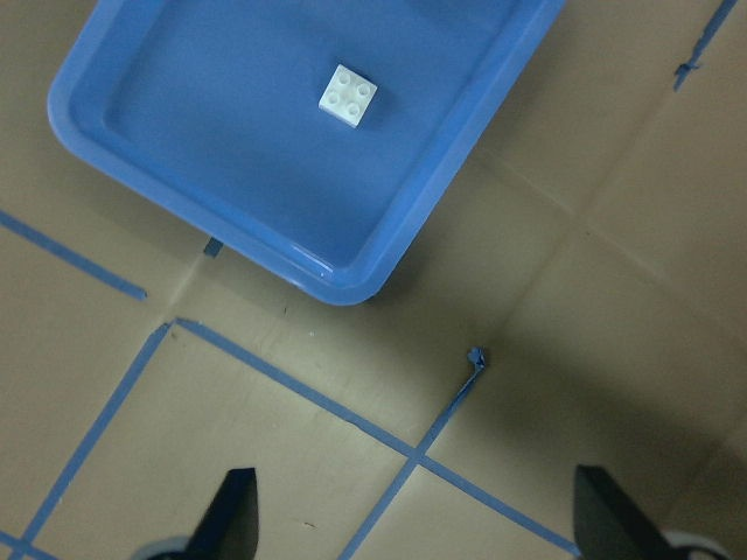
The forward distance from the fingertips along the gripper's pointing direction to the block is 10.1 inches.
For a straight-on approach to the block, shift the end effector 1.3 inches to the left and 6.7 inches up.
